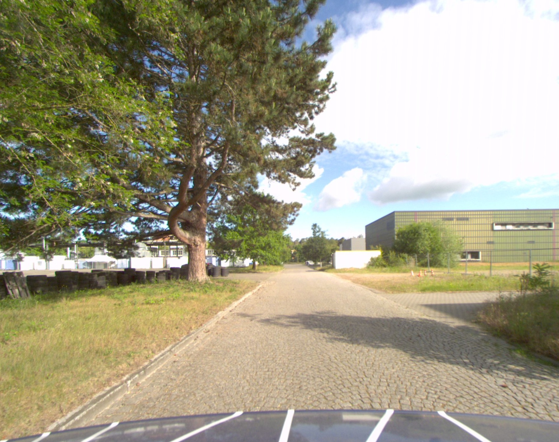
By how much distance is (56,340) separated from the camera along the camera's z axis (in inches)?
204

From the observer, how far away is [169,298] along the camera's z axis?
33.9 ft

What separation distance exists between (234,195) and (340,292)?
9873mm

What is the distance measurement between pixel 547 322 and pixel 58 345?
30.3 feet

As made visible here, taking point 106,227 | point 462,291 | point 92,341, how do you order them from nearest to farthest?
1. point 92,341
2. point 462,291
3. point 106,227

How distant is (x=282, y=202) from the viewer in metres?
19.0

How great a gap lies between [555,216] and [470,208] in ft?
51.2

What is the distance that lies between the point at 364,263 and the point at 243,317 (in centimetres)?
3329

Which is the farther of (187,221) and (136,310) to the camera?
(187,221)

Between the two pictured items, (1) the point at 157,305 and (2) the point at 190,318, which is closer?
(2) the point at 190,318

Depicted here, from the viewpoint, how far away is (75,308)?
27.1ft

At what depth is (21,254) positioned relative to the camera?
9.74 m

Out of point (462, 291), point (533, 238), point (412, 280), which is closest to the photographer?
point (462, 291)

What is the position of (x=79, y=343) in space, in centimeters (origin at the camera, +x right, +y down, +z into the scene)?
(-328, 201, 473)

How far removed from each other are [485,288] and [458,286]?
2.65 m

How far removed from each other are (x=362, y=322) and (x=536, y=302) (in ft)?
14.8

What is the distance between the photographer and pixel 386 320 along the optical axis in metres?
7.61

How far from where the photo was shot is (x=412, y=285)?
16.8 metres

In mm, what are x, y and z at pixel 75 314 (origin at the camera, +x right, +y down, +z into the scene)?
(-5335, 2469, 7637)

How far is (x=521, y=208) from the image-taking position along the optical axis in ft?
173

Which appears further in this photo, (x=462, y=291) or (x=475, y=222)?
(x=475, y=222)

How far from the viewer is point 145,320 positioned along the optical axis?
6.57 meters

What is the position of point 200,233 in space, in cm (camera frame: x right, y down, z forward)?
(-407, 70, 1563)
